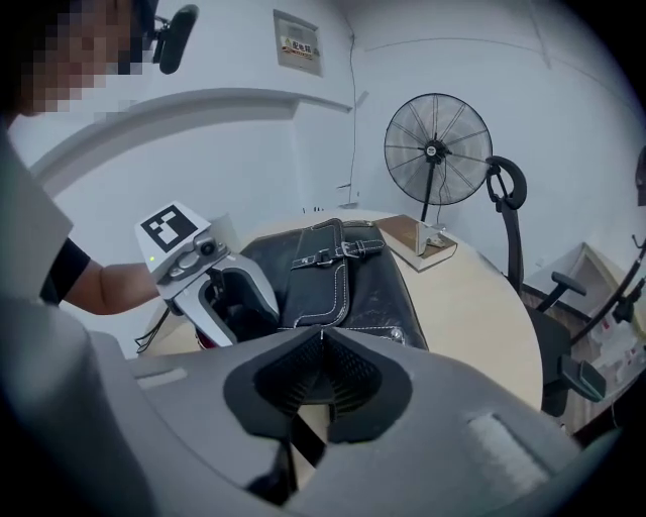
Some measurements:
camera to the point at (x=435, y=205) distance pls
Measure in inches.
44in

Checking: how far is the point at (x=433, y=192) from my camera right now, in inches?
39in

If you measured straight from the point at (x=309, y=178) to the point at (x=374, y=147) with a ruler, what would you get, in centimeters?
70cm

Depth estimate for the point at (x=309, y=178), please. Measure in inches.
49in

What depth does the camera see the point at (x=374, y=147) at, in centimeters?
124cm

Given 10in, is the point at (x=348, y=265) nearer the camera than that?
yep

